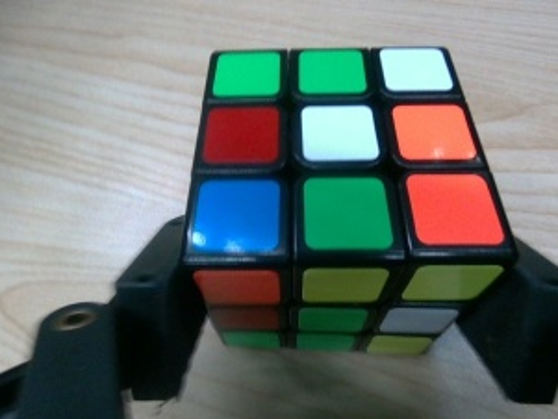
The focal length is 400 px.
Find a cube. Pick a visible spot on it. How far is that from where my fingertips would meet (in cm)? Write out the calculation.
Where the fingertips would meet: at (318, 245), depth: about 11.2 cm
Cube: at (340, 186), depth: about 6.5 cm
Ahead = object depth - fingertip depth = 6.5 - 11.2 = -4.7 cm
Right of the fingertips: about 0.0 cm
Down from the fingertips: about -1.2 cm
Straight-line distance = sqrt(ahead^2 + right^2 + down^2) = sqrt((-4.7)^2 + 0.0^2 + (-1.2)^2) = 4.9 cm
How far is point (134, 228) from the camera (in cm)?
13.5
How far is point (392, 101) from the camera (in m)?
0.07
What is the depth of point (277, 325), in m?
0.08
